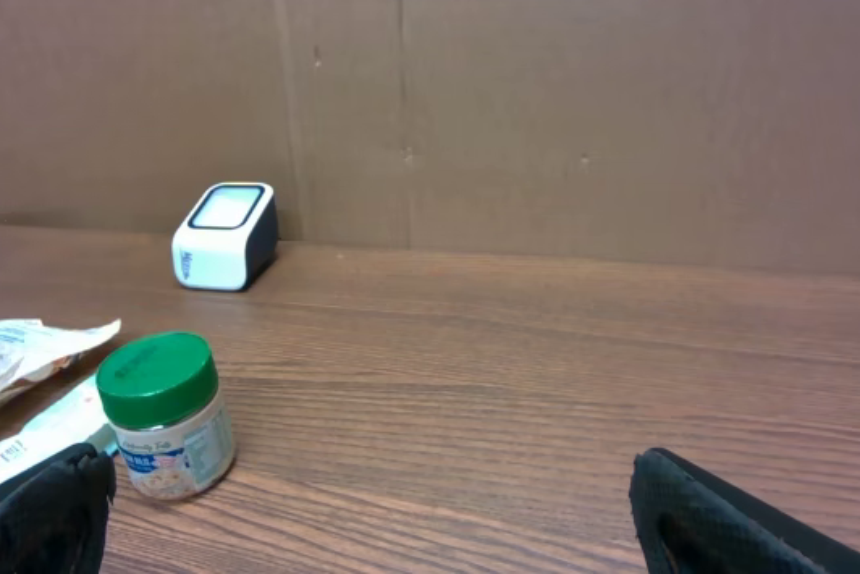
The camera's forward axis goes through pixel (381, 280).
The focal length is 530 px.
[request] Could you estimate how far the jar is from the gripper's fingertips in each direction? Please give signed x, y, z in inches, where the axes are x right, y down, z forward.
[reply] (-4.7, 1.1, 7.6)
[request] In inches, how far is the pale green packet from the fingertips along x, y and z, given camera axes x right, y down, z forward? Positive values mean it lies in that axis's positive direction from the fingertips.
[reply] (-8.3, 2.4, 10.3)
